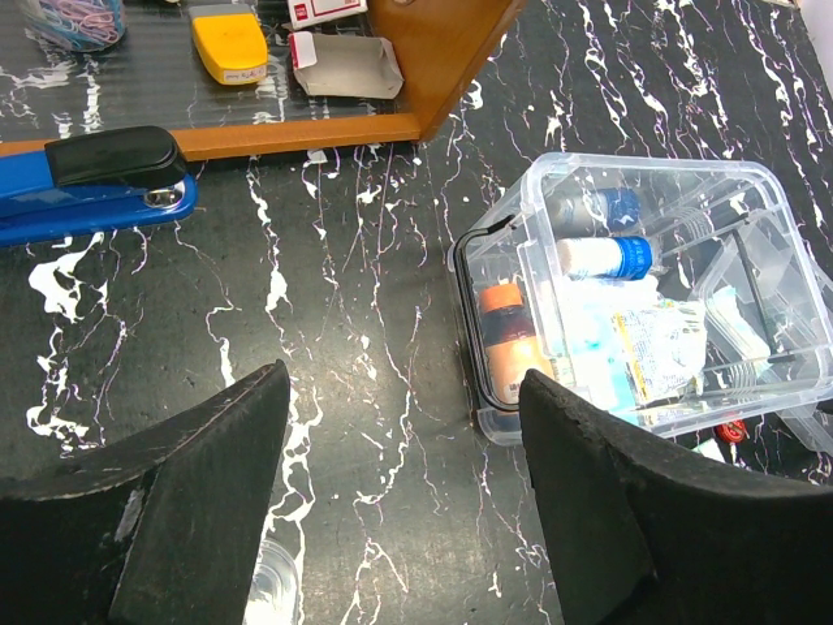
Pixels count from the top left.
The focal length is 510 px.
Swiping the medicine kit at pixel (657, 283) away from the gripper: right or left, from the camera's view?
1) right 2) left
Answer: 1) right
After the wrist spins the camera half a turn around its viewing axis, where would the blue stapler at pixel (113, 179) be relative to the medicine kit at pixel (657, 283): left or right?
1) right 2) left
Answer: 1) right
If the orange bottle at pixel (510, 339) were pushed straight toward the blue stapler at pixel (113, 179), which way would it move from the camera's view, left or right?
1) right 2) left
Answer: 2) left
From the camera's view, to sweep the orange bottle at pixel (510, 339) away from the gripper, do you sweep to the left?
1) yes 2) no
Answer: 2) no
